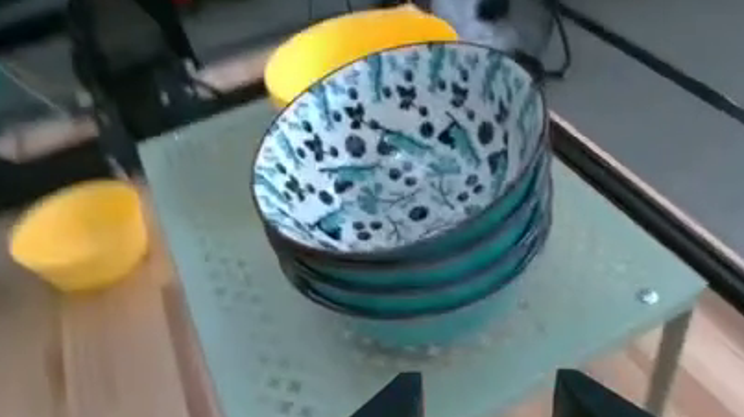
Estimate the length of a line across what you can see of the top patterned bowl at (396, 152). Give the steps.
True size ≈ 11.8 cm
Edges: (261, 213), (540, 90)
Apparent size = √((540 − 261)² + (213 − 90)²) = 305 px
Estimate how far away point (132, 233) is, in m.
0.562
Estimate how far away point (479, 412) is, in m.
0.258
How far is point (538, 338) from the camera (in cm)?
27.9
